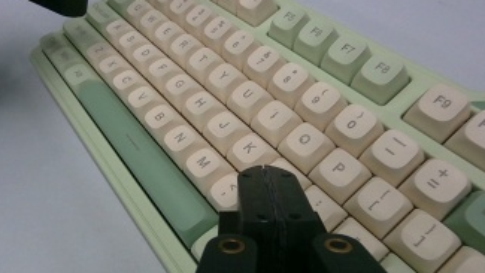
is a 0.04 m opening between the fingers too small for the green space bar seen at (188, 212)? (yes/no) No.
Should the keyboard seen at (208, 84) go down or up in the frame in order to reach the green space bar seen at (188, 212)? down
